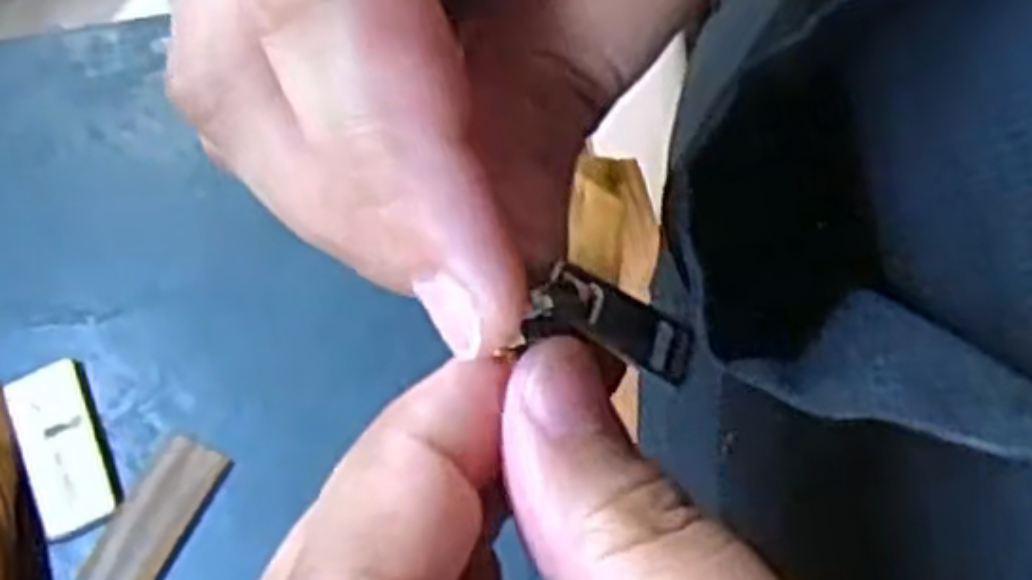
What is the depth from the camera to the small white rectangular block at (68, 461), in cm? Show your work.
Opposite edges: (39, 367), (86, 529)
True span across the view ~ 4.9 cm
Span in pixels = sqrt((86 - 39)**2 + (529 - 367)**2) = 169 px
Focal length ~ 1260 px
Distance from the camera = focal length * true span / span in pixels = 1260 * 4.9 / 169 = 36.5 cm
